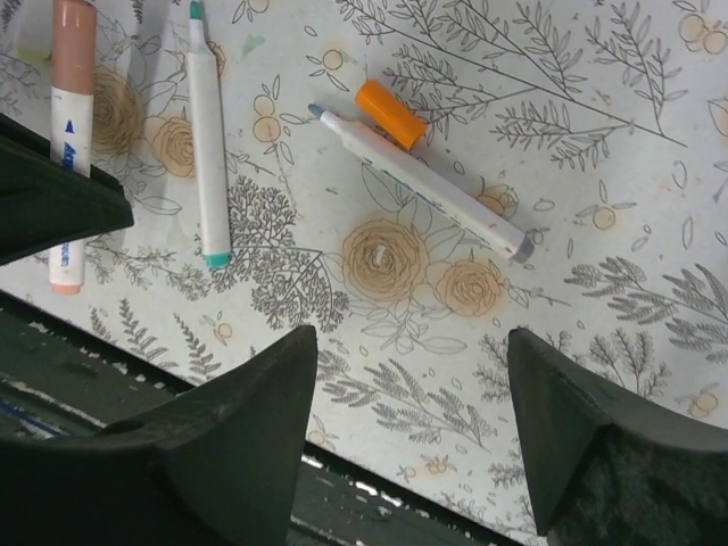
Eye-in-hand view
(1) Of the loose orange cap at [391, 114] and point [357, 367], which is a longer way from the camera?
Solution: I'd go with point [357, 367].
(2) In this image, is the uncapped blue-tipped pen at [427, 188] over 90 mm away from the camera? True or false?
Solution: True
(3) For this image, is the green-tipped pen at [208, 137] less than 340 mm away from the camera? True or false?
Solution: True
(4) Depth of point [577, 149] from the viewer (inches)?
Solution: Roughly 7.7 in.
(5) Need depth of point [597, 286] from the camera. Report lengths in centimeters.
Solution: Roughly 20.7 cm from the viewpoint.
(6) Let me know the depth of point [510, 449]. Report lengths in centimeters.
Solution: Roughly 23.8 cm.
